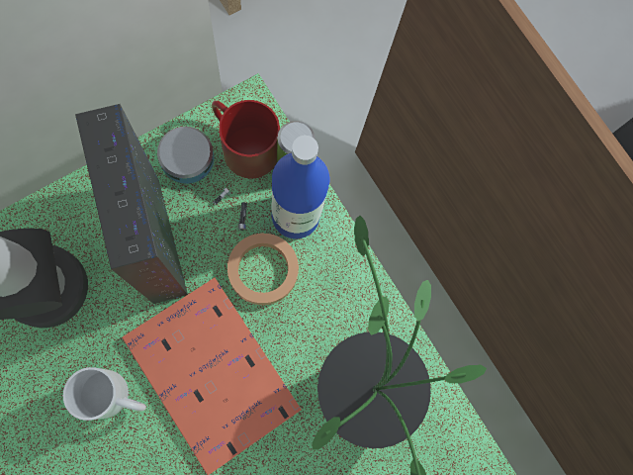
Under 300 cm from the camera, the mug at pixel (248,137)? Yes or no?
yes

Which one is closer up, the book at pixel (211,375) or the bottle at pixel (299,189)?
bottle

Pixel (383,98) or pixel (122,187): which one is farther away from the camera?
pixel (383,98)

which one is more distant pixel (449,185) or pixel (101,251)
pixel (449,185)

Is pixel (47,2) more in the foreground than pixel (562,238)? Yes or no?
yes

depth from camera for pixel (38,234)
Report lengths in centimetres.
90.5

In three-dimensional space, how far apart are the mug at pixel (248,137) and pixel (449,185) in centimetres?
57.1

How long would a straight line from the book at pixel (211,375) to the bottle at pixel (299,189) be in centimetres?
32.4

